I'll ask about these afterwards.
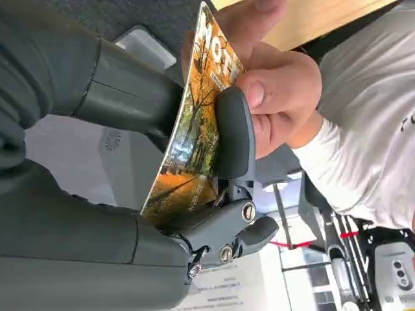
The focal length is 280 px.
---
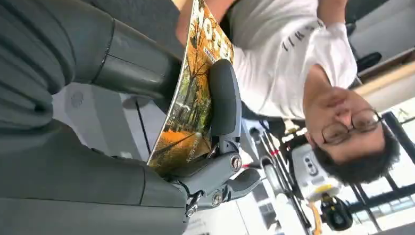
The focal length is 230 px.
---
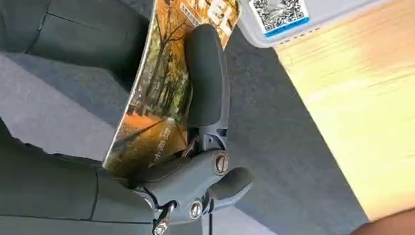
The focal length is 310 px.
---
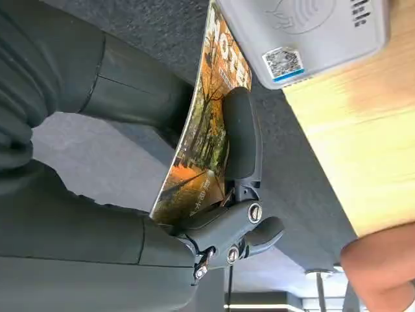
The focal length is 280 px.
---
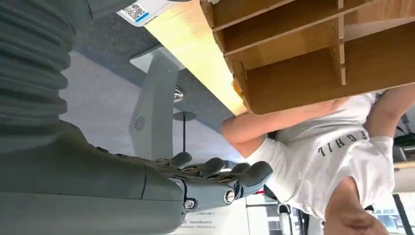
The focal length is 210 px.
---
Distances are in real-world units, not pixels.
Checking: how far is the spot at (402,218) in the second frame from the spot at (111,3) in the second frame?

18.3 feet

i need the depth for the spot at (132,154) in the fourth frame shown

5.6 feet

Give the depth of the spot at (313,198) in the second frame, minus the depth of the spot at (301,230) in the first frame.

-12.5 feet

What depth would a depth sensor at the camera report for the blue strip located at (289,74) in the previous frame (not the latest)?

0.6 feet

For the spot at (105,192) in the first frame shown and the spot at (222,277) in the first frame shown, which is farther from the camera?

The spot at (222,277) in the first frame shown

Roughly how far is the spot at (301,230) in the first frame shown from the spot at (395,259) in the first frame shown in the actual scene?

13.8 feet

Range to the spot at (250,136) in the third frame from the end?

5.6 feet

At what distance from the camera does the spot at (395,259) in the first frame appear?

4.5 feet

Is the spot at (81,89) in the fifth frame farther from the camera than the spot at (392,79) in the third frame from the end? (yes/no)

Yes

